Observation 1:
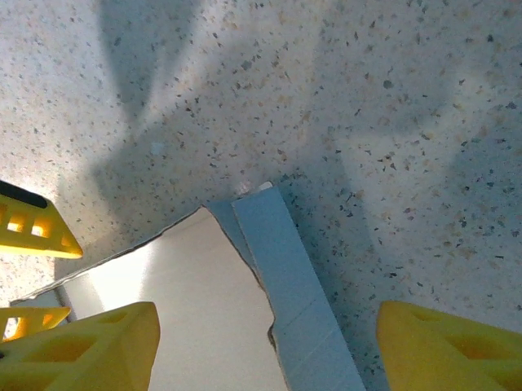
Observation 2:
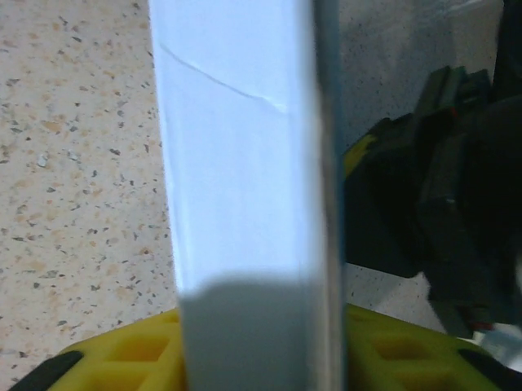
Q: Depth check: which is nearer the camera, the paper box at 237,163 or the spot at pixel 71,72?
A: paper box at 237,163
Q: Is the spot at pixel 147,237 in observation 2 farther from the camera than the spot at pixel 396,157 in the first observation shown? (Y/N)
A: Y.
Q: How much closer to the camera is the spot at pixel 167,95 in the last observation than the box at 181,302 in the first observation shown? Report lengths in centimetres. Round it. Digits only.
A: 14
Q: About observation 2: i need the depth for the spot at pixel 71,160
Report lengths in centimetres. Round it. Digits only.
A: 13
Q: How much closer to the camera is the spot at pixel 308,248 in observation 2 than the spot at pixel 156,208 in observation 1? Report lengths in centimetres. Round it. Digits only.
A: 14
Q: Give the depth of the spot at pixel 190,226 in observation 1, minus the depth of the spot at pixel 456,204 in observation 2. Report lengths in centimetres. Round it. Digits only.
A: 10
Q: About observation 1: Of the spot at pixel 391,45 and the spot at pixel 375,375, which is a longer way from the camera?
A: spot at pixel 375,375
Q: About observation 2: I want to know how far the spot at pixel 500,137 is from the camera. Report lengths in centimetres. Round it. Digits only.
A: 10
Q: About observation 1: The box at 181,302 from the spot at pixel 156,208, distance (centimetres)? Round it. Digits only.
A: 6
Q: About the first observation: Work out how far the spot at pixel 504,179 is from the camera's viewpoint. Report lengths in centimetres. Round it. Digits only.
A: 11
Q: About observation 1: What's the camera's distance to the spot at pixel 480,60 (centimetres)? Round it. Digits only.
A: 11
